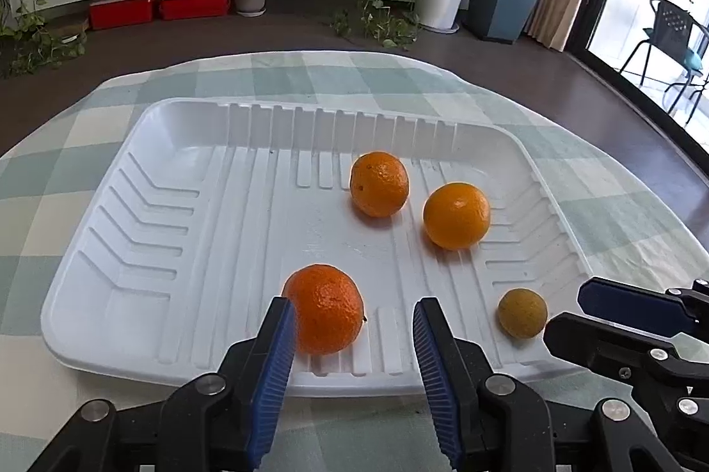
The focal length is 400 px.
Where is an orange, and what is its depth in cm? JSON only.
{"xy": [325, 297], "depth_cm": 15.4}
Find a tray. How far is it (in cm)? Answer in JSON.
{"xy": [214, 199], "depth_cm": 23.3}
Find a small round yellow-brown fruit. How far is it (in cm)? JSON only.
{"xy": [520, 309], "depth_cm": 18.2}
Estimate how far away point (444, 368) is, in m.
0.09
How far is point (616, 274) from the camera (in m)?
0.23
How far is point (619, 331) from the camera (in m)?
0.12
